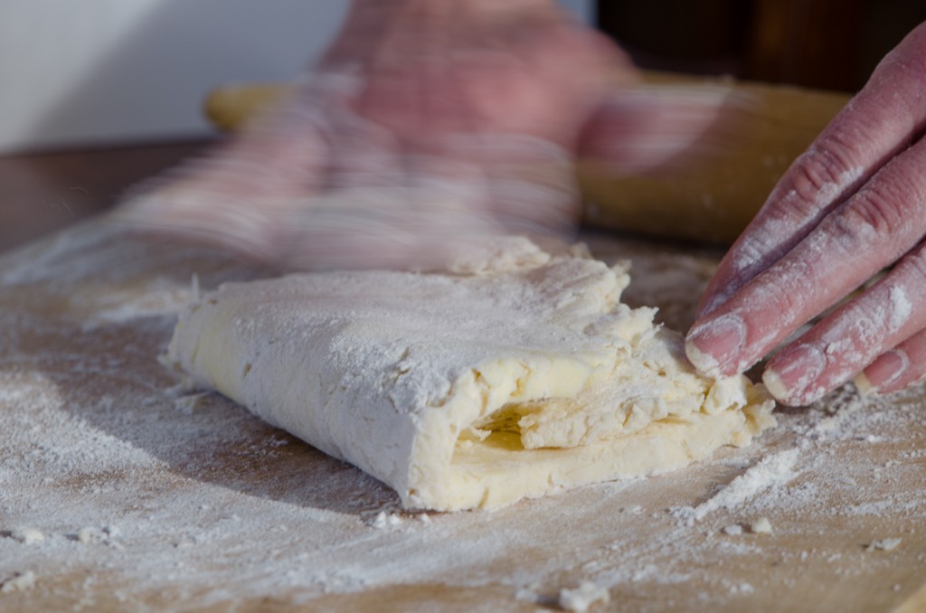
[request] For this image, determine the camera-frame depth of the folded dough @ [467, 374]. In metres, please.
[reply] 0.368
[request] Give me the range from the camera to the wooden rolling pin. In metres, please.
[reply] 0.567
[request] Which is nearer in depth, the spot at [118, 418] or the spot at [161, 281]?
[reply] spot at [118, 418]
